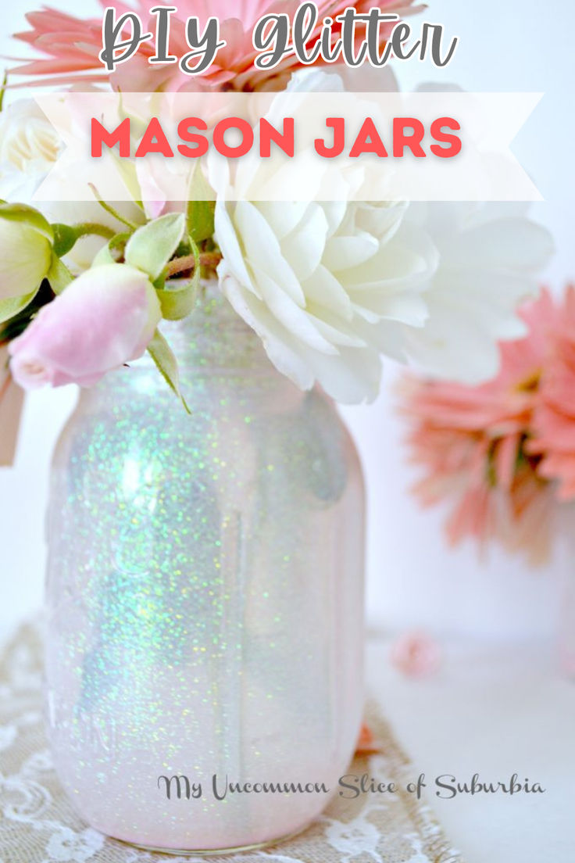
How far does the pink rose bud located at <88, 330> extend at its longest in centimeters? around 4.0cm
Of the pink gerbera daisy located at <492, 444> and the glitter mason jar located at <205, 599>, which sits deeper in the scene? The pink gerbera daisy.
The glitter mason jar located at <205, 599>: how long in centimeters? Estimated 16.7cm.
Check the length of the pink gerbera daisy located at <492, 444>. [centimeters] close to 11.6cm
